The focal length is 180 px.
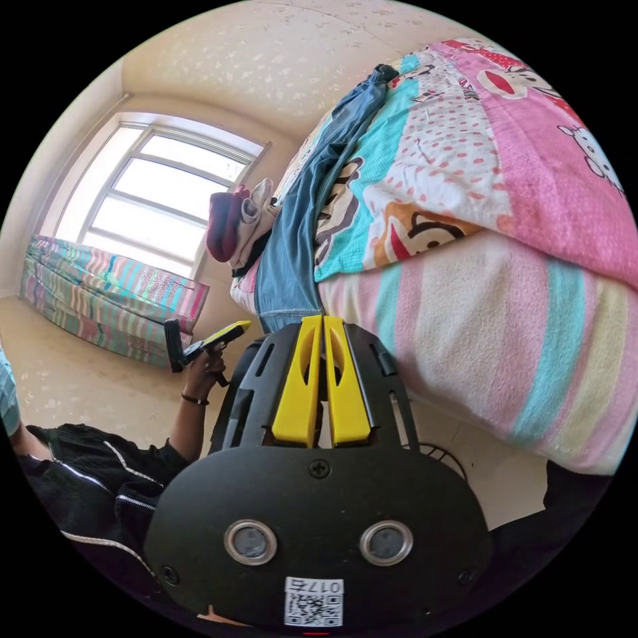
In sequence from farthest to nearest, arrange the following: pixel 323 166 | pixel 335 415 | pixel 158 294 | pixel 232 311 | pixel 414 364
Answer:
1. pixel 232 311
2. pixel 158 294
3. pixel 323 166
4. pixel 414 364
5. pixel 335 415

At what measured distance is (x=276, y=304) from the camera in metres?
0.313

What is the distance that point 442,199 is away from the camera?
2.83 inches

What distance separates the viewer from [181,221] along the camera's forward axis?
1220mm

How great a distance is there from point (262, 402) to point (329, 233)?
0.628 ft

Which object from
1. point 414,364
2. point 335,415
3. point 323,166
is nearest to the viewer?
point 335,415

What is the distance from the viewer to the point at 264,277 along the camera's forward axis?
0.381 metres

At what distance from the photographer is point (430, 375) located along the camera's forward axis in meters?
0.090

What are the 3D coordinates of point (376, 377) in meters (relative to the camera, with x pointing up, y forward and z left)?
(-0.023, 0.078, -0.026)

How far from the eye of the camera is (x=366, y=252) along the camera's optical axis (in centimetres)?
12.4

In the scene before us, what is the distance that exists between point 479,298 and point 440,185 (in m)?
0.069

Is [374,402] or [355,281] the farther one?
[355,281]

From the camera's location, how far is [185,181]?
1133 millimetres

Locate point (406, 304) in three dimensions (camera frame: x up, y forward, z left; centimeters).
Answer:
(1.2, 9.7, -4.9)

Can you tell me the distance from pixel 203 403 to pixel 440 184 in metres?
0.516

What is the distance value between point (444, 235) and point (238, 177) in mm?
2089

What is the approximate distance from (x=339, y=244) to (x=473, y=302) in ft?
0.474

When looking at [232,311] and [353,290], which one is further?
[232,311]

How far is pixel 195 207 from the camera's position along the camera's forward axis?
1.251 meters

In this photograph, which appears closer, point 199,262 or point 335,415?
point 335,415

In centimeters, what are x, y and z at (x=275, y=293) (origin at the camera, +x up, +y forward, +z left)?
(5.5, 31.5, 7.4)

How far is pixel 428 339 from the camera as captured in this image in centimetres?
8.5

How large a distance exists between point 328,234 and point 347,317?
0.360ft
